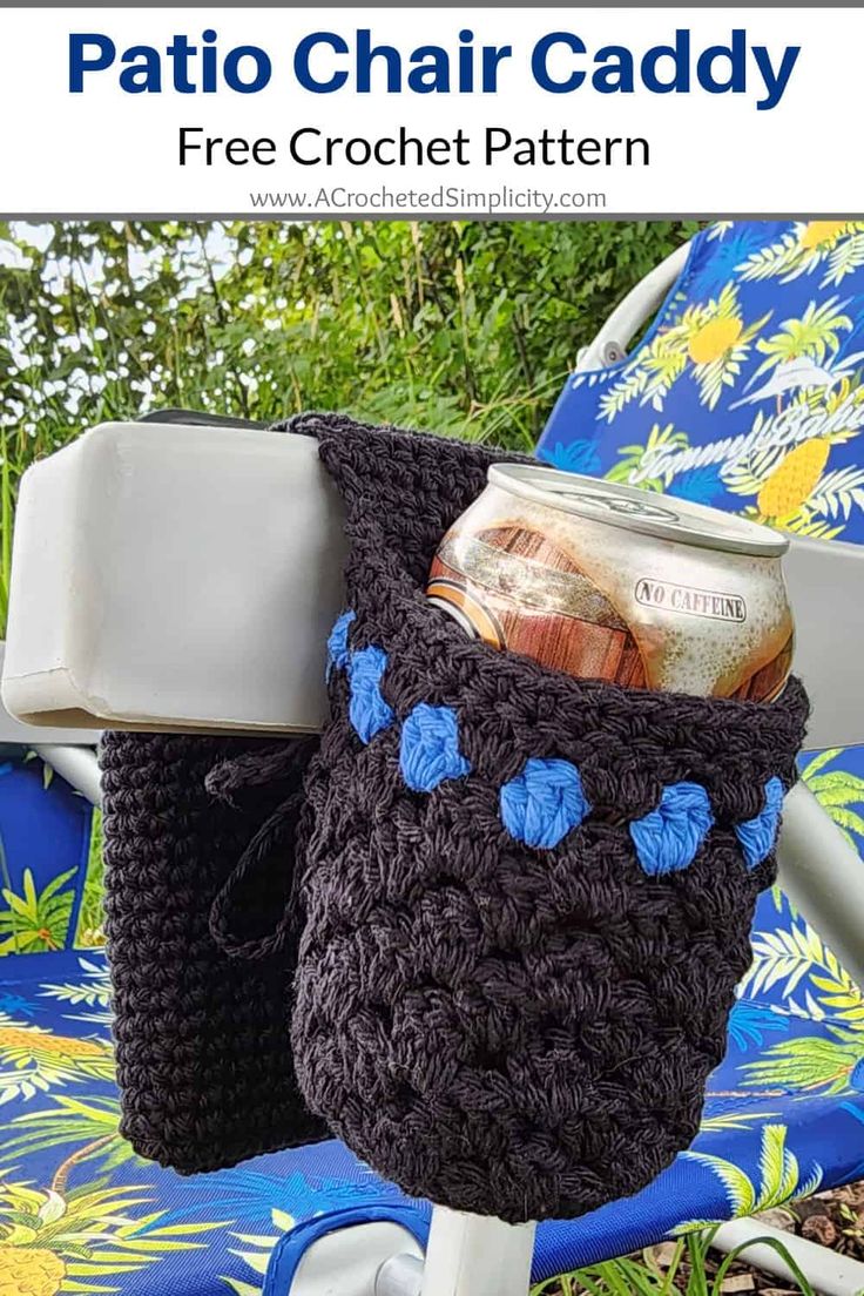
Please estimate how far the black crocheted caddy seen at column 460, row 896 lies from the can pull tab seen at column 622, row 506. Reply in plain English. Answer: Around 0.079 metres, point to point.
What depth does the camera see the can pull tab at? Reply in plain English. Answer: Its depth is about 0.395 metres.
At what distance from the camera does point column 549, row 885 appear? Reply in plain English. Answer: Depth: 0.378 metres.
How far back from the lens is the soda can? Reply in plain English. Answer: Close to 0.380 metres.
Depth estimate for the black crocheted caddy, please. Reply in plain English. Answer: 0.380 metres from the camera.
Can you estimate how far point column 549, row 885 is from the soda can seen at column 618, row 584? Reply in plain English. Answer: Somewhere around 0.056 metres.
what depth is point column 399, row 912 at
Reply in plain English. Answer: I'd estimate 0.385 metres.
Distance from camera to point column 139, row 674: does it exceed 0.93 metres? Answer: nope
